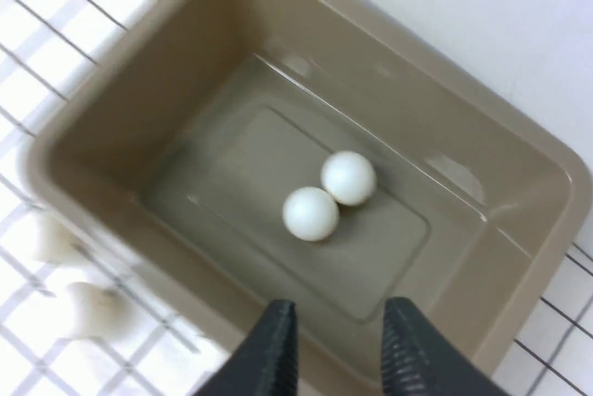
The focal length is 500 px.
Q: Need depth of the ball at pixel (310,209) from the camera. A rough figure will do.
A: around 36 centimetres
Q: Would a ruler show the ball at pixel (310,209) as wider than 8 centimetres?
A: no
